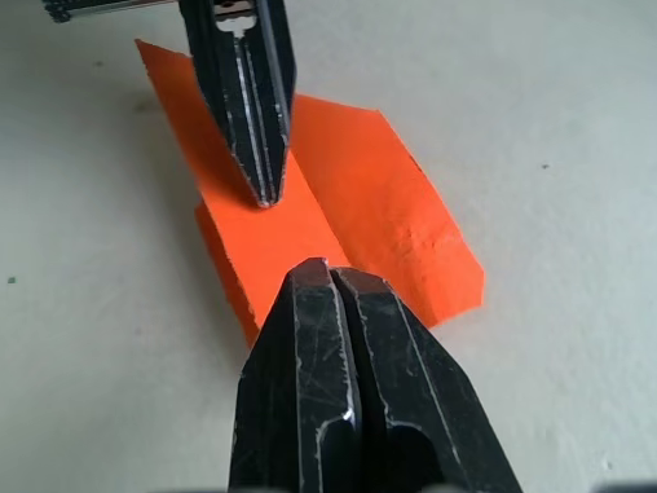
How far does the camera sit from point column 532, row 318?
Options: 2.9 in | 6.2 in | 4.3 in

6.2 in

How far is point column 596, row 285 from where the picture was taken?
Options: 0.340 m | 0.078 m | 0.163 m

0.163 m

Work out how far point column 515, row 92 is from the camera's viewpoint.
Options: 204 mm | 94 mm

204 mm

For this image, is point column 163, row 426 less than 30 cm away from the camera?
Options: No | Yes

Yes

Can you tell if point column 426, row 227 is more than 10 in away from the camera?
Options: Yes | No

No

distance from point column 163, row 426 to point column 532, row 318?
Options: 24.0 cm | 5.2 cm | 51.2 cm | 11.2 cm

11.2 cm

